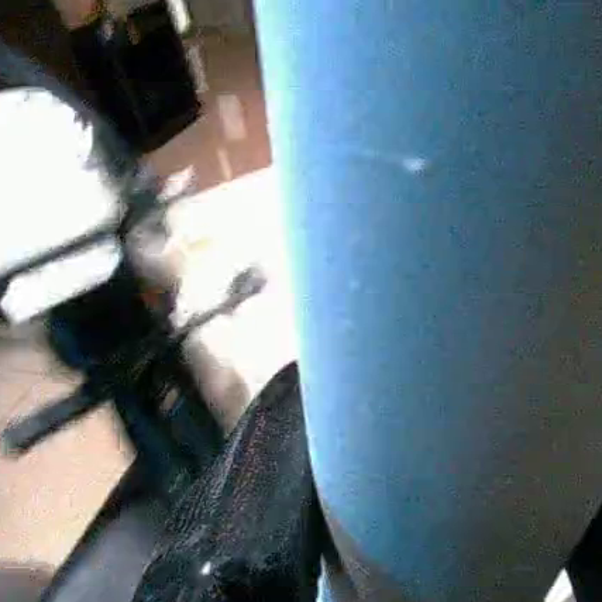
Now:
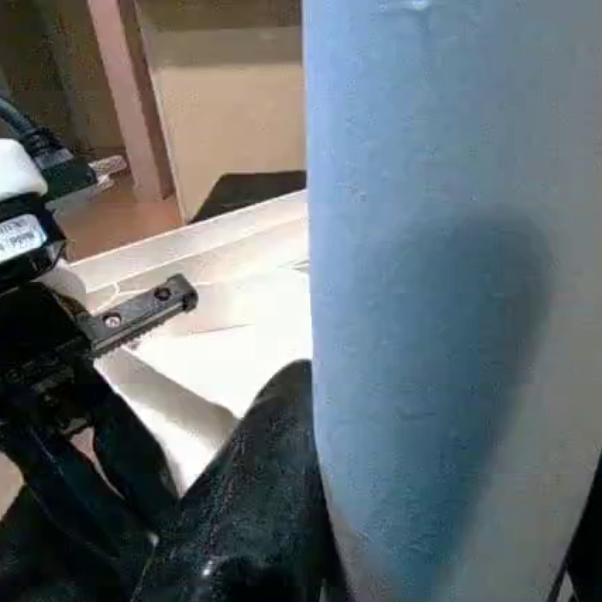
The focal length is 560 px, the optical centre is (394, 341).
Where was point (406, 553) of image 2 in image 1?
moved
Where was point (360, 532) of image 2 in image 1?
moved
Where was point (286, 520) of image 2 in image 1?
on the gripper
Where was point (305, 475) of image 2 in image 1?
on the gripper
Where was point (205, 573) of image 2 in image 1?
on the gripper
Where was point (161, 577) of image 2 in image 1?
on the gripper
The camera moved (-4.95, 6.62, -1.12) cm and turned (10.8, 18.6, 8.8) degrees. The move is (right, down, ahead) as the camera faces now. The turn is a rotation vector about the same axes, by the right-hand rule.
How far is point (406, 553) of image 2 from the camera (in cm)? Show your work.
Same point in image 1: it moved, so can't triangulate
Estimated depth ≈ 7.2 cm
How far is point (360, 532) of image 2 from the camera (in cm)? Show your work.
Same point in image 1: it moved, so can't triangulate
Estimated depth ≈ 7.3 cm
